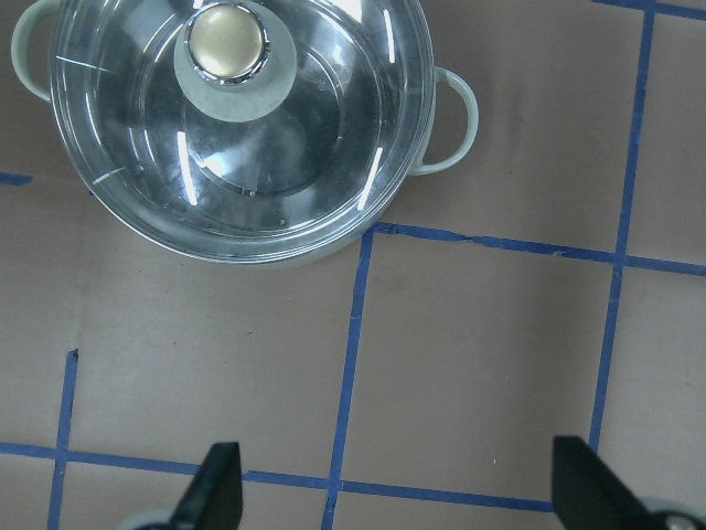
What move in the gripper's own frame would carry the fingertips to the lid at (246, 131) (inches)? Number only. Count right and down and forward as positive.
[-3.9, -5.3, 10.4]

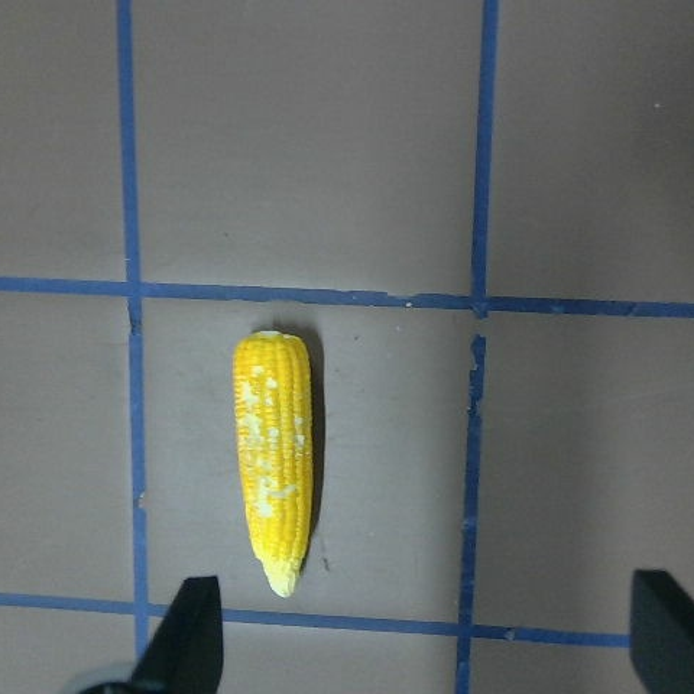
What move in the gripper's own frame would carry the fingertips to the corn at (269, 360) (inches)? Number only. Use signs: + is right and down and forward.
[-3.1, -0.7, 11.2]

